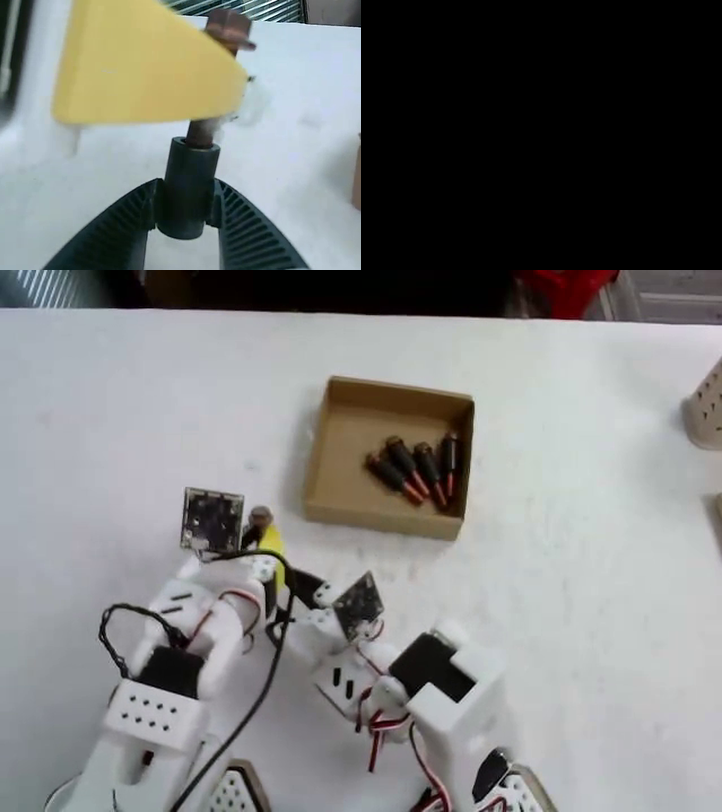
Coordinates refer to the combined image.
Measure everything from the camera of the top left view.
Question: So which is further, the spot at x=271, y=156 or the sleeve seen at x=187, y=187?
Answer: spot at x=271, y=156

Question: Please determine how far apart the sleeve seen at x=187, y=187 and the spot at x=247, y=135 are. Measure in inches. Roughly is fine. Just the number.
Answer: 5

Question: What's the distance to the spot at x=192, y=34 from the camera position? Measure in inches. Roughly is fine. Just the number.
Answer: 3

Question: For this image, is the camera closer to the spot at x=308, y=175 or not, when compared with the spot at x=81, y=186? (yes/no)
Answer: Yes

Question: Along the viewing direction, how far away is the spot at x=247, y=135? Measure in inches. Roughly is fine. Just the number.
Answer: 9

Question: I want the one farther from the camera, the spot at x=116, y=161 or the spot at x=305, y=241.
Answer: spot at x=116, y=161

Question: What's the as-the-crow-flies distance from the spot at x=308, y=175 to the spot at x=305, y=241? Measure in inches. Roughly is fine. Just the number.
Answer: 2

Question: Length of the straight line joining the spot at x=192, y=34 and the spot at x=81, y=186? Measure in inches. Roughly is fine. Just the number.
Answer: 7

